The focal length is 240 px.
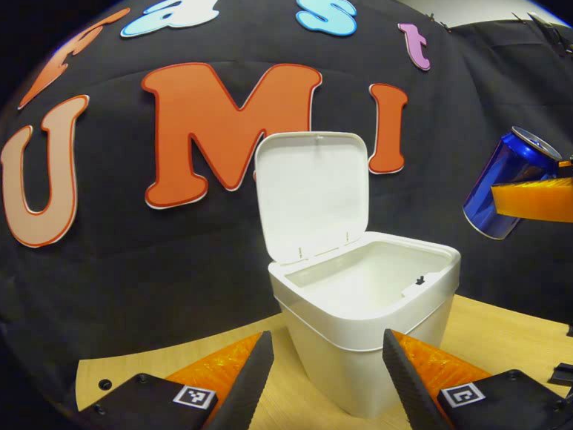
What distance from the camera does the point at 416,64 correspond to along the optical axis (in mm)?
588

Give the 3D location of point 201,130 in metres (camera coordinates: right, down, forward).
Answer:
(-0.161, -0.177, 0.393)

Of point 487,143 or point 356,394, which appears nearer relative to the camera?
point 356,394

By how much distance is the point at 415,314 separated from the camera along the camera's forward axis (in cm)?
18.2

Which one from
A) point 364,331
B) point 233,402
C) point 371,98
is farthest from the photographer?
point 371,98

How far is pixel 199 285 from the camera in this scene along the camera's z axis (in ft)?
1.446

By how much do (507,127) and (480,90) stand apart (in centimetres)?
22.7

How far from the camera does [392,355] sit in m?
0.099

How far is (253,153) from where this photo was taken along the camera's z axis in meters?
0.451

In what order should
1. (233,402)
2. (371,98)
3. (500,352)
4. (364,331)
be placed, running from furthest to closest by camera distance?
(371,98)
(500,352)
(364,331)
(233,402)

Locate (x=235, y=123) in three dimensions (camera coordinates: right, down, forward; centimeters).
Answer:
(-10.3, -19.8, 41.8)

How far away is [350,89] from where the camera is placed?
52.0cm

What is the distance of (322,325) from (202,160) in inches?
14.43

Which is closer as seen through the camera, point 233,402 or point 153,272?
point 233,402

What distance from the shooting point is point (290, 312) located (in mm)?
262

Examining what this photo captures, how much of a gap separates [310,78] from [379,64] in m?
0.288

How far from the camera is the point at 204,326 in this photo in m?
0.464

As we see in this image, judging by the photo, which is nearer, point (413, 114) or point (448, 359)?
point (448, 359)

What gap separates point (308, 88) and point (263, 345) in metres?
0.541

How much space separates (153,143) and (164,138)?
0.96 inches

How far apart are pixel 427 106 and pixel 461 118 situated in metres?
0.165

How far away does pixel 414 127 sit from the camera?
0.638 m

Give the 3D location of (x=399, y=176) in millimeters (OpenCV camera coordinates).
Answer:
(322, -133, 627)
